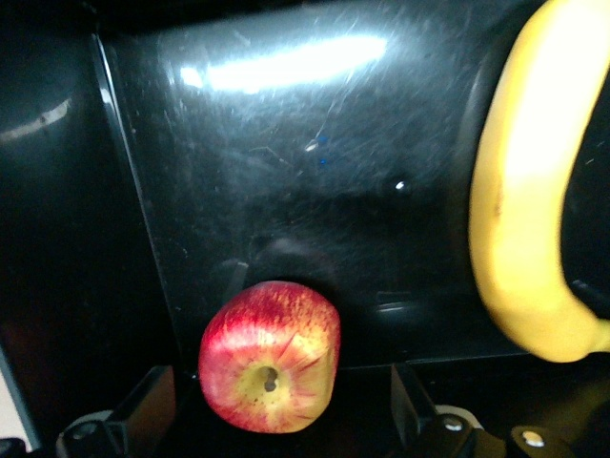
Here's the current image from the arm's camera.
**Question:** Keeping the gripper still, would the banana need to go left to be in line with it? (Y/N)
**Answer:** Y

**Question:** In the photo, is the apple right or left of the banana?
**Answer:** left

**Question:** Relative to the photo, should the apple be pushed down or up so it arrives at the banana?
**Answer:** up

